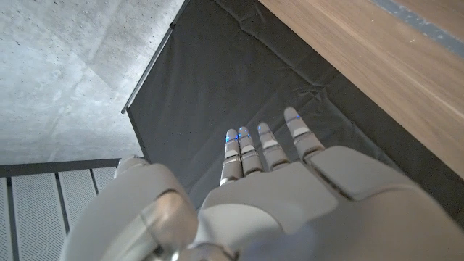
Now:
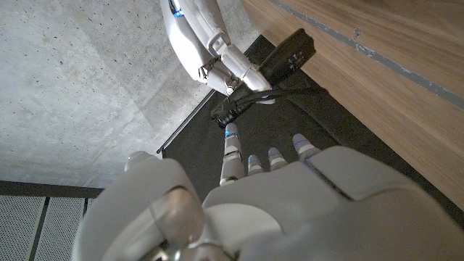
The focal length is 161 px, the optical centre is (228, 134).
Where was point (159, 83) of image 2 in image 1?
[102, 29]
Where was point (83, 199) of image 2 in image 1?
[51, 173]
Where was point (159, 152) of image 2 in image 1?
[124, 112]
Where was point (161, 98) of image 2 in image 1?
[109, 49]
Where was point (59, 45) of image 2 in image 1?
out of view
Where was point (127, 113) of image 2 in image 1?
[73, 70]
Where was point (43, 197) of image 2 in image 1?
[3, 178]
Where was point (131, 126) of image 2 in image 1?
[83, 86]
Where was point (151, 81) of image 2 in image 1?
[91, 27]
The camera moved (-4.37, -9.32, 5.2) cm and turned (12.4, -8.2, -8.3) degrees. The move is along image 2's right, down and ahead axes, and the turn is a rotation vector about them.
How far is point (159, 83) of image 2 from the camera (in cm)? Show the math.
In image 1: (102, 29)
Lens distortion: small, but non-square pixels can throw off triangulation
Depth ≈ 87.2 cm
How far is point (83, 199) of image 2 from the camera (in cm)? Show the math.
In image 1: (51, 173)
Lens distortion: small, but non-square pixels can throw off triangulation
Depth ≈ 115.4 cm
